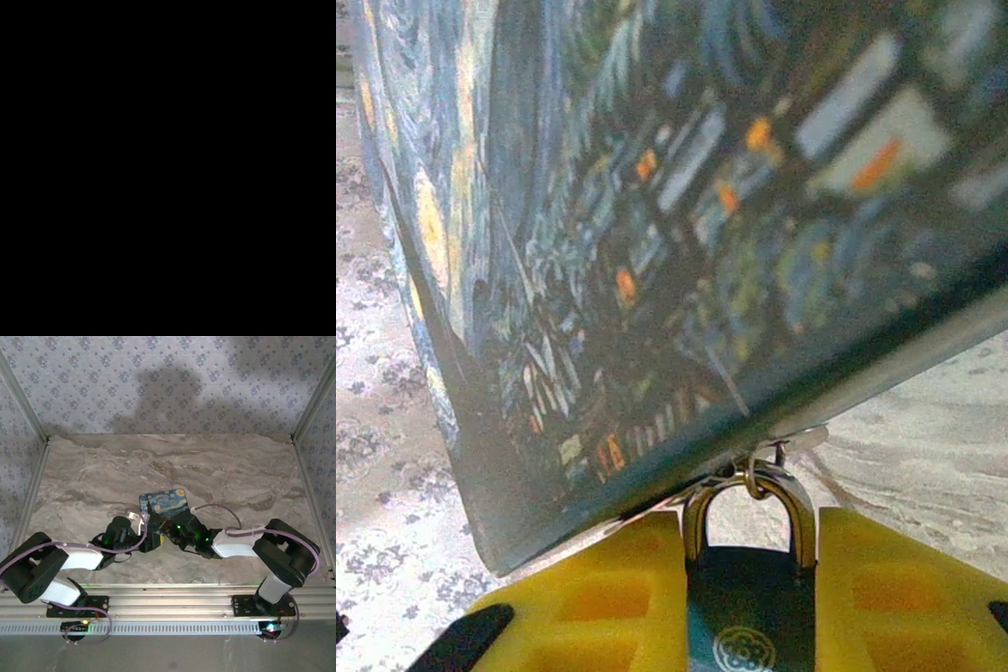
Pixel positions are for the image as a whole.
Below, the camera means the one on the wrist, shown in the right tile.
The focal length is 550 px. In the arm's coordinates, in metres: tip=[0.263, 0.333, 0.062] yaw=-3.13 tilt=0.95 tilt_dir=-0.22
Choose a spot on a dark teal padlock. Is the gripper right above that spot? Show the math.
Dark teal padlock: at (749, 616)
Going straight down, the gripper lands at: (750, 543)
Error right in the picture ≈ 0.009 m
Error up in the picture ≈ -0.004 m
Picture right, in the arm's axes = (cos(yaw), sin(yaw)) = (cos(-3.13), sin(-3.13)) = (-1.000, -0.012)
Picture up, in the arm's axes = (-sin(yaw), cos(yaw)) = (0.012, -1.000)
Move = error right × picture right + error up × picture up = 0.009 × (-1.000, -0.012) + (-0.004) × (0.012, -1.000) = (-0.009, 0.004) m
New position = tip + move = (0.263, 0.333) + (-0.009, 0.004) = (0.254, 0.337) m
Distance to move = √((-0.009)² + 0.004²) = 0.010 m
Lined up (within 0.02 m)? 0.010 < 0.02, so yes
